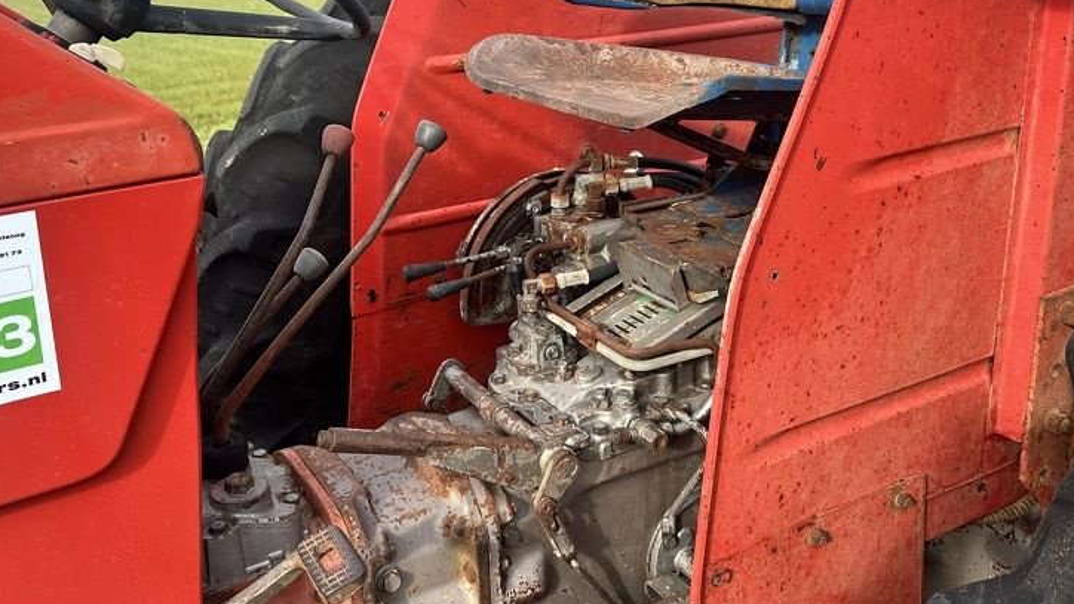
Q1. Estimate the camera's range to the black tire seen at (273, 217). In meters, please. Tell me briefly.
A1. That's 1.98 m.

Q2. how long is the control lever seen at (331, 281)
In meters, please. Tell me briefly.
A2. That's around 0.38 m.

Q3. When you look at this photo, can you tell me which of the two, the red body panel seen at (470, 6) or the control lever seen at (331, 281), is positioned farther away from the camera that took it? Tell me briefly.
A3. Farther: the red body panel

